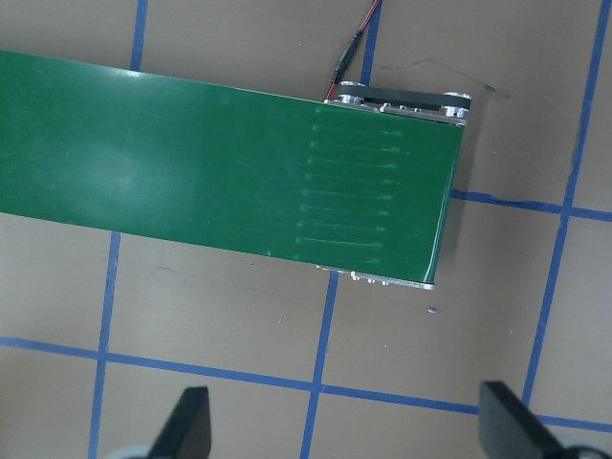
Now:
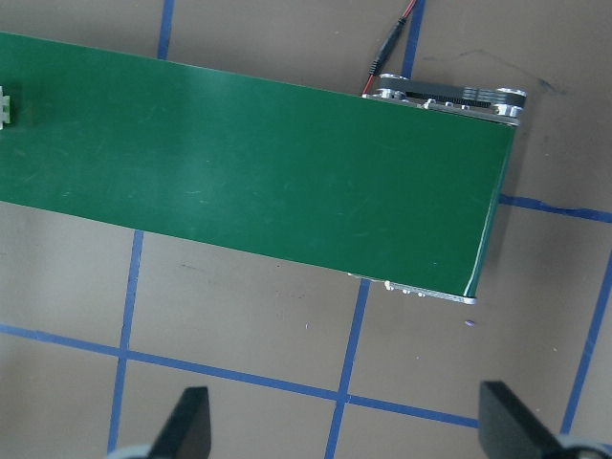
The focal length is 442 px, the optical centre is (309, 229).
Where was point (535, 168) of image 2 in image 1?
[485, 165]
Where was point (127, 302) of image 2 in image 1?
[105, 305]
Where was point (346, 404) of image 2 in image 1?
[320, 394]
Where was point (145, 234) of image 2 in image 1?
[122, 238]
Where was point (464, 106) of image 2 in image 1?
[416, 109]
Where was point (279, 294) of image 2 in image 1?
[253, 291]
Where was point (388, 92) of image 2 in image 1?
[348, 98]
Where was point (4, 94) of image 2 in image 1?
out of view
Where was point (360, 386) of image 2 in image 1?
[333, 376]
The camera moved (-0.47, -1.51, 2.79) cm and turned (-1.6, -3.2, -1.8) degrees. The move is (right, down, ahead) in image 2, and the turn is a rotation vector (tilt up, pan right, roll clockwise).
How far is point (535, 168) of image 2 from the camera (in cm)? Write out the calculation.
Same point in image 1: (485, 165)
Lens distortion: small
With the camera's turn undone = (485, 165) rotated by (1.6, 3.2, 1.8) degrees = (517, 157)
Parallax in x = 517 − 535 = -18 px
Pixels from centre = 517 − 309 = 208 px
Depth = (focal length × move right − pixels from centre × move ahead) ÷ parallax = (442 × (-0.47) − 208 × 2.79) ÷ (-18) = (-207.74 − 580.32) ÷ (-18) = -788.06 ÷ (-18) = 43.8 cm
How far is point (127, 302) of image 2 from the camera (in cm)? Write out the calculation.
Same point in image 1: (105, 305)
Lens distortion: small
With the camera's turn undone = (105, 305) rotated by (1.6, 3.2, 1.8) degrees = (133, 285)
Parallax in y = 285 − 302 = -17 px
Pixels from centre = 285 − 229 = 56 px
Depth = (focal length × move down − pixels from centre × move ahead) ÷ parallax = (442 × (-1.51) − 56 × 2.79) ÷ (-17) = (-667.42 − 156.24) ÷ (-17) = -823.66 ÷ (-17) = 48.5 cm
